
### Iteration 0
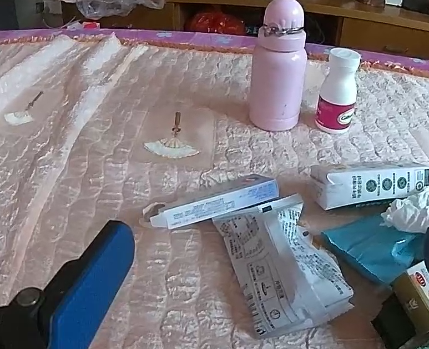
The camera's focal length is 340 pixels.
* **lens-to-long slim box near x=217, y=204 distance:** 29.6 centimeters.
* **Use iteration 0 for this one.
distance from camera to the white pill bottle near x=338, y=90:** 39.5 centimeters.

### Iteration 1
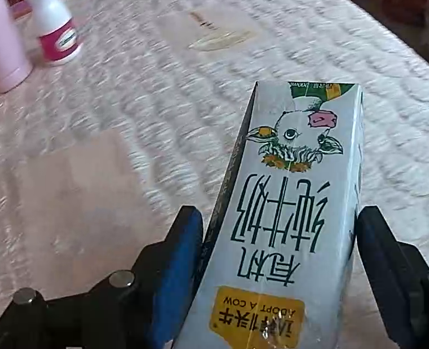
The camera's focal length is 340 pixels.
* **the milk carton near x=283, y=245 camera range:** 10.0 centimeters.
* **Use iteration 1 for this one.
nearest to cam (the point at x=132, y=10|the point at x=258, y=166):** The point at x=258, y=166.
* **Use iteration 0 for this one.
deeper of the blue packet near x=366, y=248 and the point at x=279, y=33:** The point at x=279, y=33.
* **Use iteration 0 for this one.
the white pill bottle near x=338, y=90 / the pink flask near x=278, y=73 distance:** 8.1 centimeters.
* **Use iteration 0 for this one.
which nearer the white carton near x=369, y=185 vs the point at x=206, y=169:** The white carton near x=369, y=185.
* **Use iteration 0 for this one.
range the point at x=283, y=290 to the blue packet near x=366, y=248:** 8.8 centimeters.
